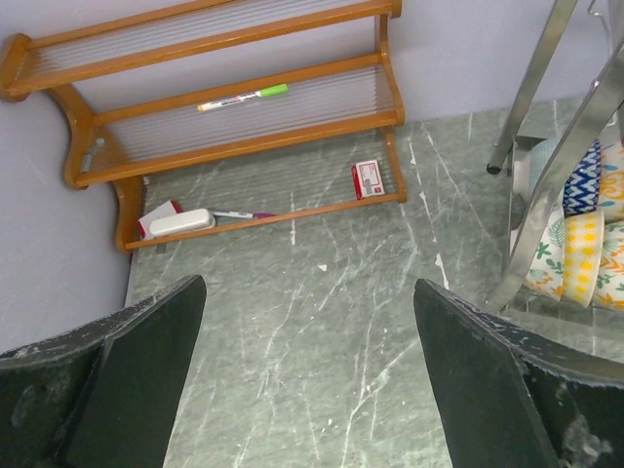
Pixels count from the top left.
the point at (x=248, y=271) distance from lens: 0.625m.
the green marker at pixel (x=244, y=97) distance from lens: 0.589m.
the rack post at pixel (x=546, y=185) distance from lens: 0.341m.
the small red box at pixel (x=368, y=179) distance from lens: 0.641m.
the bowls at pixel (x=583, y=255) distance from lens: 0.423m.
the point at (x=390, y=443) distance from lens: 0.485m.
